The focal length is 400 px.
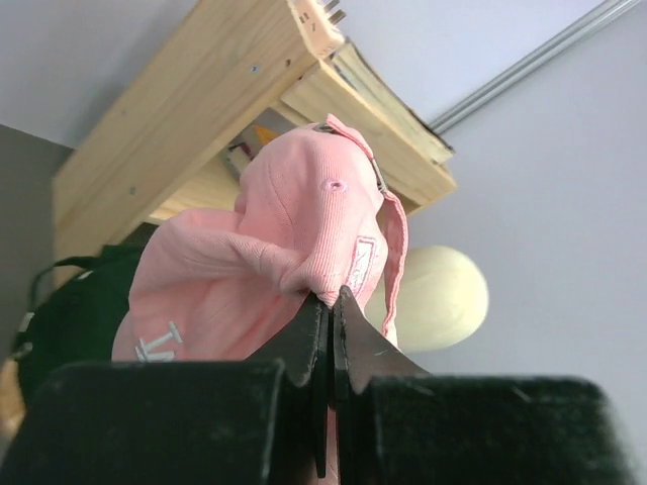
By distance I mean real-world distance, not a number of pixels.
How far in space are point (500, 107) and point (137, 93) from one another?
73.6 centimetres

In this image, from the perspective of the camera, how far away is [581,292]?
72.3 centimetres

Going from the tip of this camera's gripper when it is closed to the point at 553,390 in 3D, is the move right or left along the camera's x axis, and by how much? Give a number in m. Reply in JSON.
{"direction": "right", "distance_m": 0.018}

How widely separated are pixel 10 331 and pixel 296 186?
51.2cm

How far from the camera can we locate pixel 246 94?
1.231ft

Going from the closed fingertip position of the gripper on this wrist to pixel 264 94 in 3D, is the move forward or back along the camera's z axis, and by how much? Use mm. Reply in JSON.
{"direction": "forward", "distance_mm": 212}

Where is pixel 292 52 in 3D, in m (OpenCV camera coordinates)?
(-0.032, -0.169, 0.347)

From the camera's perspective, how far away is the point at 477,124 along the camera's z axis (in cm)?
89.4

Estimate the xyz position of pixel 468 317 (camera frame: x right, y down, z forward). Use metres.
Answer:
(0.194, 0.104, 0.547)

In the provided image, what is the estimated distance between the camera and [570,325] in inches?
28.43

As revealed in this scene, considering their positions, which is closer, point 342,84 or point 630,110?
point 342,84

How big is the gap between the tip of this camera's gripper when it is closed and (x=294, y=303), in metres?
0.014

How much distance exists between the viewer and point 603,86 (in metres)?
0.770

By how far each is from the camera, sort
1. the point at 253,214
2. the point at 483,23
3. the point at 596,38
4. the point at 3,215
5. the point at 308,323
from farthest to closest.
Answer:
the point at 596,38 > the point at 483,23 > the point at 3,215 > the point at 253,214 > the point at 308,323

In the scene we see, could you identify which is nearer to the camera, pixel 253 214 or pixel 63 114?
pixel 253 214

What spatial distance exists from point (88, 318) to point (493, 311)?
0.714 metres

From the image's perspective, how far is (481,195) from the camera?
0.860m

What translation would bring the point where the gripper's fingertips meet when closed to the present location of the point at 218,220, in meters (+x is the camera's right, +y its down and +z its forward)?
(-0.050, -0.029, 0.028)

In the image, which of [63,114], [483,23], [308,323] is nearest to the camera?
[308,323]

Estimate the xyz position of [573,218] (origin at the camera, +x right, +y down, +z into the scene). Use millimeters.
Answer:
(472, -47, 755)

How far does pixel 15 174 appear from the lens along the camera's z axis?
1.903 ft

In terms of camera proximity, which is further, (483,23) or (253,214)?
(483,23)

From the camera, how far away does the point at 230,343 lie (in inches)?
6.46

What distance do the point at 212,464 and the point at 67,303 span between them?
1.369 feet

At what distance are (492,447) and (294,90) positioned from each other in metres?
0.368

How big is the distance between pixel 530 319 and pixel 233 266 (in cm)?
74.7

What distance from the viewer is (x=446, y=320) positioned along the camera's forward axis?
21.02 inches
